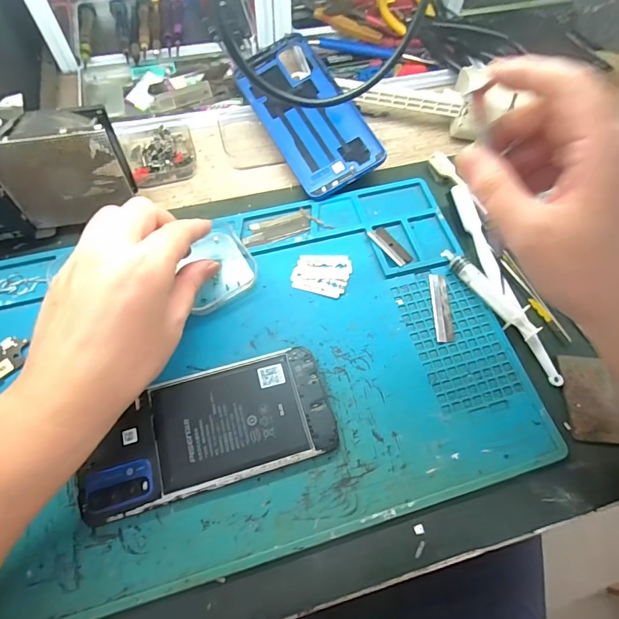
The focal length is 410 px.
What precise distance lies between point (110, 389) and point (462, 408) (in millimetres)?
220

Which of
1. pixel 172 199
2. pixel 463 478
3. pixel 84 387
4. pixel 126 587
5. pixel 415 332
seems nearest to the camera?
pixel 84 387

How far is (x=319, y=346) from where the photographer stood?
0.978ft

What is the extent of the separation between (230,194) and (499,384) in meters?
0.268

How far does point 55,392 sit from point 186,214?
0.639ft

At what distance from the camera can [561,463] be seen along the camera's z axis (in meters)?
0.266

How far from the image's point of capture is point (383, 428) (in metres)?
0.274

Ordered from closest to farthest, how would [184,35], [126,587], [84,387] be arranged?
1. [84,387]
2. [126,587]
3. [184,35]

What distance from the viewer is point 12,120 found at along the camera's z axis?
10.20 inches

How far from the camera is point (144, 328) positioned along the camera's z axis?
0.215m

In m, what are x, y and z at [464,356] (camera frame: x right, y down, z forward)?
(0.113, 0.034, 0.299)

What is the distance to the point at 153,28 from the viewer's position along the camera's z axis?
16.76 inches

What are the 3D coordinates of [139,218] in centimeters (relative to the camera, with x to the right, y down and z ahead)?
(-10.0, -5.4, 24.1)

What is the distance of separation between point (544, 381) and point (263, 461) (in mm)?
206

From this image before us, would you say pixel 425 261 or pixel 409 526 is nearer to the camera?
pixel 409 526

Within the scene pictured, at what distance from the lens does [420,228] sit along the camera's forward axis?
346 millimetres

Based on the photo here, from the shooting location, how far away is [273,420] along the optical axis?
0.865 feet

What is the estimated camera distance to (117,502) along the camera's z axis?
23.9cm

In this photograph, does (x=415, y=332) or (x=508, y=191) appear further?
(x=415, y=332)

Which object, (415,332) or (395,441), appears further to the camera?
(415,332)

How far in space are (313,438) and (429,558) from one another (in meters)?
0.096

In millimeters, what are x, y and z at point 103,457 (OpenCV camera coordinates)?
(-125, 90, 248)
